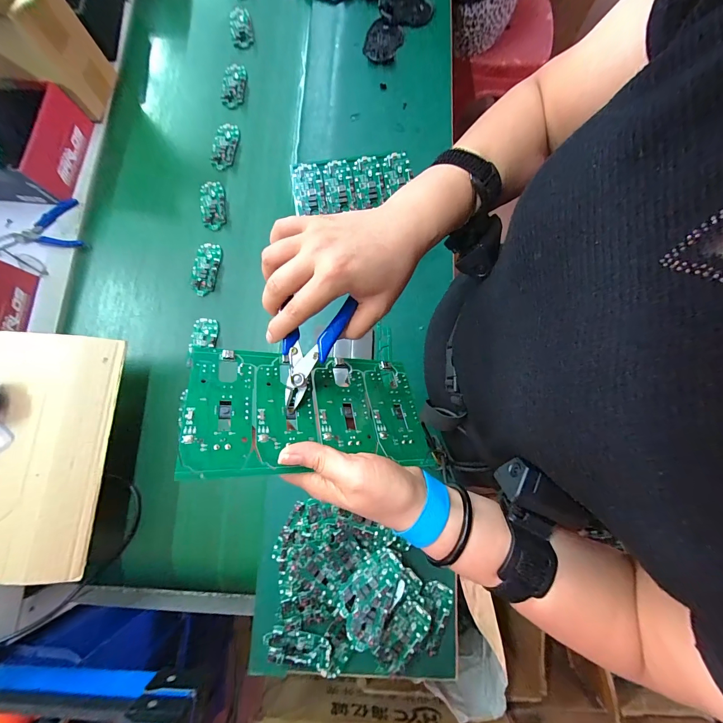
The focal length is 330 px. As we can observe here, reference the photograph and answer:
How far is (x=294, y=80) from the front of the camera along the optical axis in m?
0.68

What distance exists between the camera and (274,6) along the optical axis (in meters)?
0.71

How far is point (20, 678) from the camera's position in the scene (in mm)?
448

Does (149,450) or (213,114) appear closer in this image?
(149,450)

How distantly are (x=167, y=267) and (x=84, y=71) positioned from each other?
0.35 meters

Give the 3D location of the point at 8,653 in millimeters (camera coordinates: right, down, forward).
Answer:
(-563, 466, 528)

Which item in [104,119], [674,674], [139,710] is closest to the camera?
[674,674]

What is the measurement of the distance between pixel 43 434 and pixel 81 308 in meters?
0.24

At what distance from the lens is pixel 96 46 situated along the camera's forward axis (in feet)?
1.94

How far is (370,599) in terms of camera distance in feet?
1.46

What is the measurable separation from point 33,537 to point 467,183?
658 millimetres

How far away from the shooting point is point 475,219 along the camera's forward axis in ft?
0.97

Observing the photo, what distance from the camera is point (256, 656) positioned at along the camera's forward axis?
0.48 metres

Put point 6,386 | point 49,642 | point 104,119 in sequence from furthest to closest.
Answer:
point 104,119 > point 49,642 > point 6,386

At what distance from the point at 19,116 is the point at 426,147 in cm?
73.5

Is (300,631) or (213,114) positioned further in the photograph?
(213,114)

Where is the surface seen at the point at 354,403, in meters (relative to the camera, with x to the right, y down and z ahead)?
(-0.006, 0.037, 0.288)

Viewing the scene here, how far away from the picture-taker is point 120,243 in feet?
2.04

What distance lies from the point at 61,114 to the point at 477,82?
109.1 centimetres

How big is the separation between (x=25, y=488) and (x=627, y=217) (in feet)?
2.31

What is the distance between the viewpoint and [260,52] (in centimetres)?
68.2

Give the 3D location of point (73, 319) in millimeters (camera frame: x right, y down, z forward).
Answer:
(-521, -76, 598)

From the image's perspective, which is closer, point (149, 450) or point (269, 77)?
point (149, 450)
